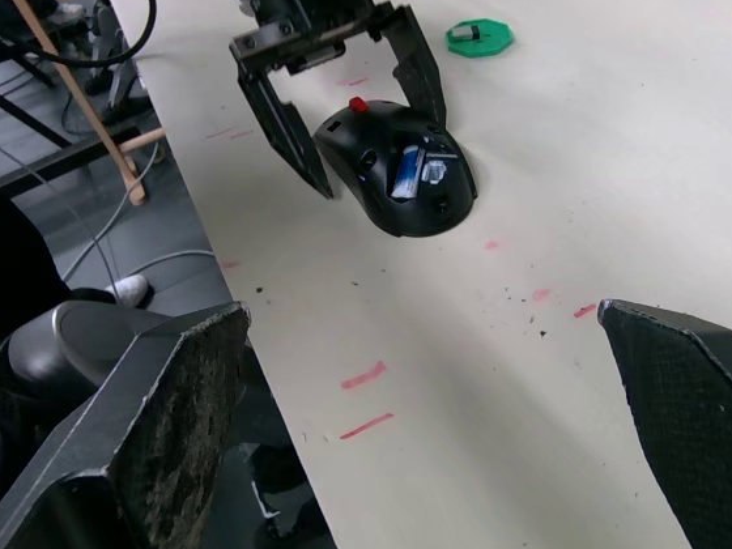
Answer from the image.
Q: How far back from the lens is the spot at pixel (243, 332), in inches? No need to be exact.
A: About 4 inches
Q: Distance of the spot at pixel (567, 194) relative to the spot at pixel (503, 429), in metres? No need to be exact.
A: About 0.14 metres
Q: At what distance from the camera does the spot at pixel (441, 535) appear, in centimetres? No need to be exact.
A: About 17 centimetres
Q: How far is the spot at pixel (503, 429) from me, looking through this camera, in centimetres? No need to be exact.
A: About 19 centimetres
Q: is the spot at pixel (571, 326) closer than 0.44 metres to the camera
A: Yes
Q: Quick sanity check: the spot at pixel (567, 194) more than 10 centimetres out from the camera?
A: Yes
